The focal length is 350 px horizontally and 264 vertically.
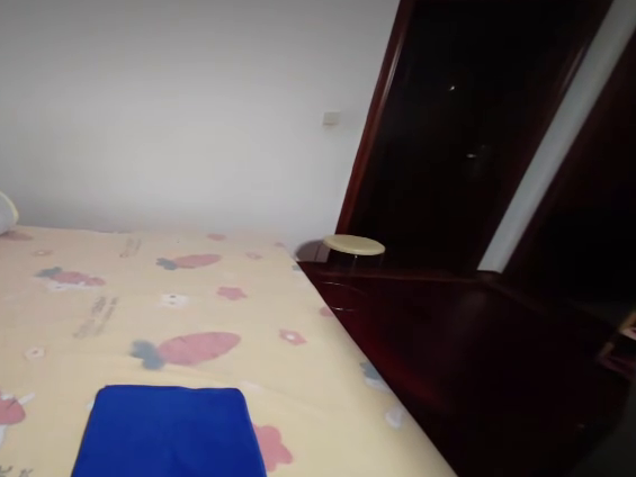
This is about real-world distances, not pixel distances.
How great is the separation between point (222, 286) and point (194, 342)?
1.206 ft

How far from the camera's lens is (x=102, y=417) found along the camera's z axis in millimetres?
596

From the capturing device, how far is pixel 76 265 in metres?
1.126

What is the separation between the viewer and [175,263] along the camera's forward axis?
1308 mm

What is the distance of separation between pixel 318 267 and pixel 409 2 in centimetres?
195.5

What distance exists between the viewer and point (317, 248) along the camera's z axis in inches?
90.37

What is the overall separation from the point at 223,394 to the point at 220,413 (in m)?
0.051

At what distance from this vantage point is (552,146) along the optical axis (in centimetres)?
281.8

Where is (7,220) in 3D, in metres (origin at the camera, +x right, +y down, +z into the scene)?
(-1.404, -0.105, 1.261)

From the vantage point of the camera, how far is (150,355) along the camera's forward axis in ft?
2.582

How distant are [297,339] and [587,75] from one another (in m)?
2.458

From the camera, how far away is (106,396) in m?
0.636

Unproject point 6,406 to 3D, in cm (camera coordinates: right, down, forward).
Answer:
(-57.8, 45.6, 53.7)

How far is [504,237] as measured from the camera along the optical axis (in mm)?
3277

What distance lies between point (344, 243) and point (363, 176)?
0.549m

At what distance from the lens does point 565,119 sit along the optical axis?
8.853ft

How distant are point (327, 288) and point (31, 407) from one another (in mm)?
2032

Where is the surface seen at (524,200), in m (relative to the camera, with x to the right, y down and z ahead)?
(1.231, -0.347, 3.097)
